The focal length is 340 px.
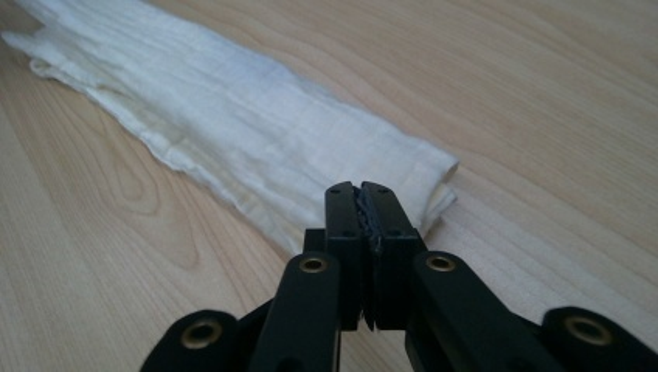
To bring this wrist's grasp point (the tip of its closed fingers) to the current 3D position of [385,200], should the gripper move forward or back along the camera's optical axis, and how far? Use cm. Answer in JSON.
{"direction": "back", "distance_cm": 2.3}

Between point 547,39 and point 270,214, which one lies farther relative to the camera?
point 547,39

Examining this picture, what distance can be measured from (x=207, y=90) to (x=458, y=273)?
15.9cm

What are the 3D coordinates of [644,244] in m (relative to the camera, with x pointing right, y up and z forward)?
(0.124, -0.022, 0.131)

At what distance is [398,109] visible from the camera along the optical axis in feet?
0.57

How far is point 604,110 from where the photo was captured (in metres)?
0.16

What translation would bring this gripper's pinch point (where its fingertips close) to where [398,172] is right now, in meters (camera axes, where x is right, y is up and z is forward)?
(0.019, 0.014, 0.023)

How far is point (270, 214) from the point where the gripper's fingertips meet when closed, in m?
0.04

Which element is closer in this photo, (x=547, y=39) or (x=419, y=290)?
(x=419, y=290)

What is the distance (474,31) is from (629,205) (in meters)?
0.12

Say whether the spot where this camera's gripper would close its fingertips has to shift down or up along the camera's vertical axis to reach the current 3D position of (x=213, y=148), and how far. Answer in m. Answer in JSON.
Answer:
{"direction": "up", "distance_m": 0.027}

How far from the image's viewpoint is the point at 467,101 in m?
0.17

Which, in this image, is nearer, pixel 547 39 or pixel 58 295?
pixel 58 295

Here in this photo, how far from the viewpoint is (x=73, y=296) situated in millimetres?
140

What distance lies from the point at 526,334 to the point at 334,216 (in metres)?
0.05

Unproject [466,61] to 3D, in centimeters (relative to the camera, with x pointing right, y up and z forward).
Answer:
(7.8, 7.1, 18.9)

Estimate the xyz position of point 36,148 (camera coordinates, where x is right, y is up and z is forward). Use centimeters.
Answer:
(-16.3, 2.2, 18.7)

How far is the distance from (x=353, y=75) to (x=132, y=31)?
5.46 inches

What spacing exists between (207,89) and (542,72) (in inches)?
7.11

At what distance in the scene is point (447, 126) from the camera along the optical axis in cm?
16.7

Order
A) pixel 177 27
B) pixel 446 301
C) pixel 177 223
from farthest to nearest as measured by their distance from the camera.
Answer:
pixel 177 27 > pixel 177 223 > pixel 446 301

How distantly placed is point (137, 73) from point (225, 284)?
0.442 ft

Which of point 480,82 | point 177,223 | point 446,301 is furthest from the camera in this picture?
point 480,82

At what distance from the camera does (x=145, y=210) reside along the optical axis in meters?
0.16

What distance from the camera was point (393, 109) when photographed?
17.5 cm

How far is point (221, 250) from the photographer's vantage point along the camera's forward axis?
0.14 metres

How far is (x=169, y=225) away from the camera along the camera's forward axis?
15.2cm
